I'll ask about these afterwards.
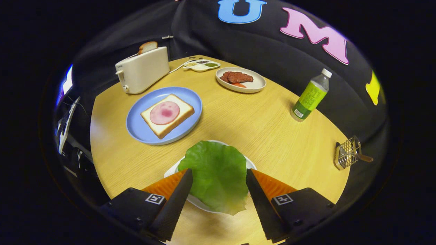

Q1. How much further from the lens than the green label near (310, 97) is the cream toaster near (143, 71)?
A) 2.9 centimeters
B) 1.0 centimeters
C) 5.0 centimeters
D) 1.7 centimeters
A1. C

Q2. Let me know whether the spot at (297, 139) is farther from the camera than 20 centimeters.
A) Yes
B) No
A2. A

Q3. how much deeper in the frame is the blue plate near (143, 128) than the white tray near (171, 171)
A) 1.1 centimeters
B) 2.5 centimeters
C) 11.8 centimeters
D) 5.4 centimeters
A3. D

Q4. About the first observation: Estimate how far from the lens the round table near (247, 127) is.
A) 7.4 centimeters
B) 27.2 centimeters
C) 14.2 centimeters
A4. B

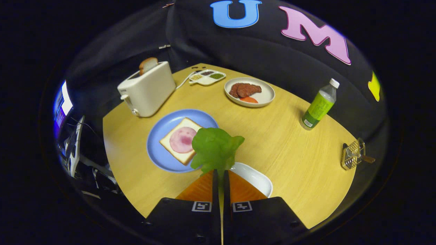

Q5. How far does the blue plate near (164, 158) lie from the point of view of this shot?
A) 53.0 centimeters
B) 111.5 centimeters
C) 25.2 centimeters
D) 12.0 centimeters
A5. C

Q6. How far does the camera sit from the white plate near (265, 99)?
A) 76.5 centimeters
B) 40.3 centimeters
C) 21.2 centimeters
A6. B

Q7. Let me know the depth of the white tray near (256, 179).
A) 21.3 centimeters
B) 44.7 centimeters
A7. A

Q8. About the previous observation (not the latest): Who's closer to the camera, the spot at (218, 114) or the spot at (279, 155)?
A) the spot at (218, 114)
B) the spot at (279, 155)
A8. B

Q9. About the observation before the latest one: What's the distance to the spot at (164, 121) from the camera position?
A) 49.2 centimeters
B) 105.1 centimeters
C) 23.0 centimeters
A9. C

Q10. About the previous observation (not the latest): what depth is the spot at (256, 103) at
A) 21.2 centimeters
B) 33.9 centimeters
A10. B

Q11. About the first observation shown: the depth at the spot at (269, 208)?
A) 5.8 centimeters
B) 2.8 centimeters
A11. A

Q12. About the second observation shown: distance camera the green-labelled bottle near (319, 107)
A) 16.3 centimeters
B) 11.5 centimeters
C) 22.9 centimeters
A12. C

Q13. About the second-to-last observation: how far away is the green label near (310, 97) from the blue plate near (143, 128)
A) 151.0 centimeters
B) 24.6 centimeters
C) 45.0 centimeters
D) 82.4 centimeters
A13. C

